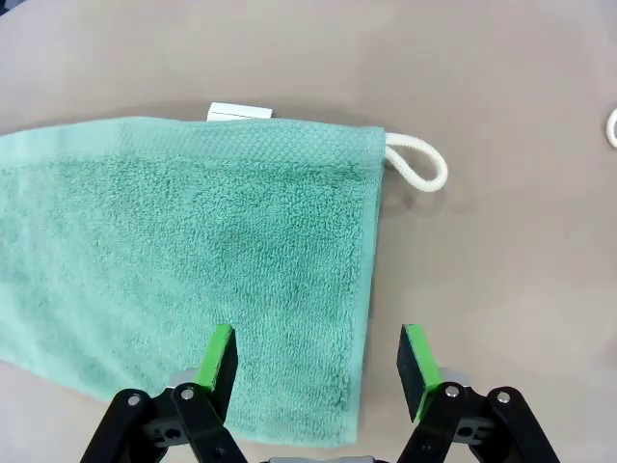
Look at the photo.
Figure out whether point (287, 28) or point (30, 226) is nearer the camera.
(A) point (30, 226)
(B) point (287, 28)
B
Relative to the camera, is point (439, 29) farther off than point (147, 225)?
(A) No
(B) Yes
A
Tell me the distance between the camera and point (505, 171).
(A) 5.9 in
(B) 2.6 in
(C) 9.0 in
(D) 3.9 in
A
So how far is point (287, 28) from point (147, 225)?
(A) 14.9 in
(B) 4.7 in
(C) 8.4 in
(D) 2.6 in
B
Please tell me the depth of point (196, 245) as seen from the camera.
(A) 3.0 in
(B) 1.4 in
(C) 0.6 in
(D) 6.5 in
D
What depth would a depth sensor at the camera report for point (486, 358)?
(A) 22.6 in
(B) 6.9 in
(C) 12.5 in
B
Between point (486, 358) and point (439, 29), how far is it?
(A) 10.5 in
(B) 15.8 in
(C) 6.9 in
C
What is the direct line distance between point (30, 226) and point (196, 245)?
(A) 5.1 in
(B) 2.6 in
A
